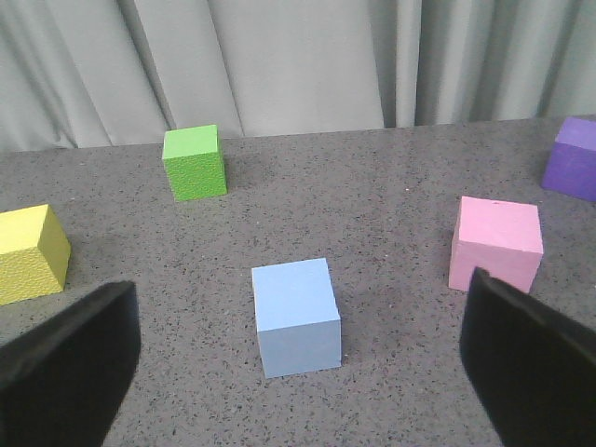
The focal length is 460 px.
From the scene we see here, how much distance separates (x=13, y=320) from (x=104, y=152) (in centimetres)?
27.9

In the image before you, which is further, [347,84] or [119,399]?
[347,84]

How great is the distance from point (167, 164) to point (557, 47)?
514 mm

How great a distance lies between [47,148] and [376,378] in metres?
0.548

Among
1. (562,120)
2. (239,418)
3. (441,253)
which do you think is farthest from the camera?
(562,120)

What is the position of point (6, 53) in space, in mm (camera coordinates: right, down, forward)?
(-358, -183, 563)

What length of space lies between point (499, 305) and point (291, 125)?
562 millimetres

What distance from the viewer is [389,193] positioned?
1.697 ft

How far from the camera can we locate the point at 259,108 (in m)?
0.621

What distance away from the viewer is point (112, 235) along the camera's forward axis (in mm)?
493

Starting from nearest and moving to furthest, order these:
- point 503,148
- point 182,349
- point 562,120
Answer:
point 182,349 → point 503,148 → point 562,120

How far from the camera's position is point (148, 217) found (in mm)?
513

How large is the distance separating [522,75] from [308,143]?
290 mm

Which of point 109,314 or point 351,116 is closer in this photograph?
point 109,314

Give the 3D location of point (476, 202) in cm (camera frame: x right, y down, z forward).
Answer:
(15.6, 0.0, 40.2)

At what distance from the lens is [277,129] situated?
25.09 inches

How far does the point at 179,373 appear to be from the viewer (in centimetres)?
36.0

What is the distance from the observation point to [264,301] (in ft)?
1.089

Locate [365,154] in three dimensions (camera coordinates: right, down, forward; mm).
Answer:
(85, -62, 583)

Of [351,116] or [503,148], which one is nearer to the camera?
[503,148]

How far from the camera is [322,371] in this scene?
0.353m

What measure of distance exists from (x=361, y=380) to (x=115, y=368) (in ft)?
0.955

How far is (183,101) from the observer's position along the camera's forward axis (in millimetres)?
590
